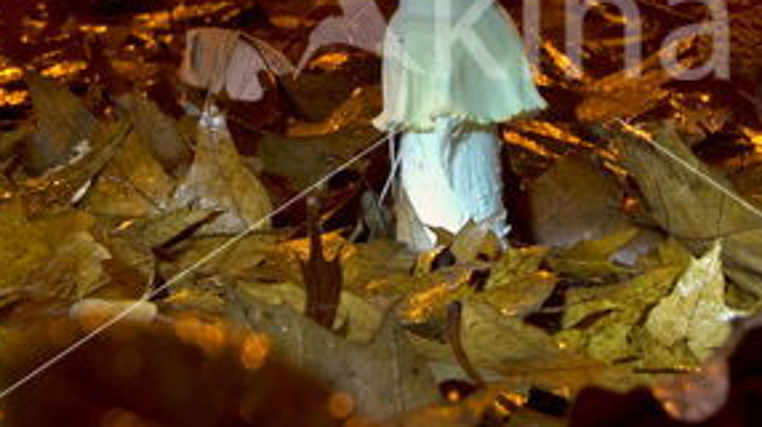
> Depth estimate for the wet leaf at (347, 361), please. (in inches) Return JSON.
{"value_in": 13.4}
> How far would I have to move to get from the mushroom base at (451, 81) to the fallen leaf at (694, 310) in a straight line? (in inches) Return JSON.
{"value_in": 4.6}
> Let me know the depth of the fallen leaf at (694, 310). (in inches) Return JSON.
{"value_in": 15.3}
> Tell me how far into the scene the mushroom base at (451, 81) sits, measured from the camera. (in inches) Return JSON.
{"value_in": 18.9}
